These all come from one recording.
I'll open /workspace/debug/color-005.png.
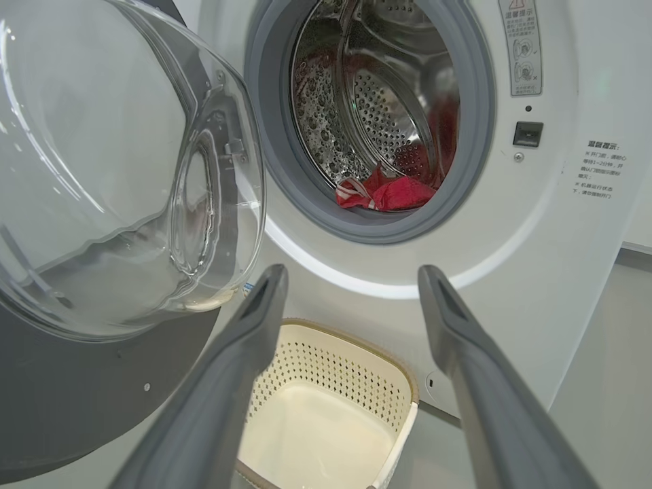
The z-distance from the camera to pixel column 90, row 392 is two hundred fifty-three millimetres.
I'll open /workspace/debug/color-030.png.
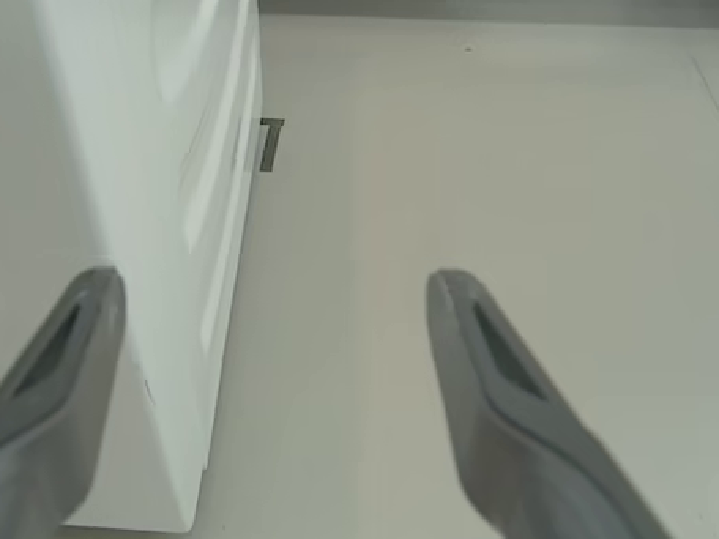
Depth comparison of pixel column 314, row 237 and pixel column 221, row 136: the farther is pixel column 314, row 237.
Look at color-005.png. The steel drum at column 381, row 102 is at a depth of seven hundred fifty-seven millimetres.
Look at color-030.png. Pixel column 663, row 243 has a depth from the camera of six hundred ninety-four millimetres.
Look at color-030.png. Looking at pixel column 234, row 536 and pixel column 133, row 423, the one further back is pixel column 234, row 536.
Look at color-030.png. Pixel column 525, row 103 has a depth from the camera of eight hundred thirty-two millimetres.
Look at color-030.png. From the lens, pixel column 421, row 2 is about nine hundred seventy-one millimetres away.
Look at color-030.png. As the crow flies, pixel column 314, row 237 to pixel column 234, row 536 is two hundred eighty-one millimetres.
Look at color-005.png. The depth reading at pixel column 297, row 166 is five hundred thirty-six millimetres.
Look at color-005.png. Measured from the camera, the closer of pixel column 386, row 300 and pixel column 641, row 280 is pixel column 386, row 300.
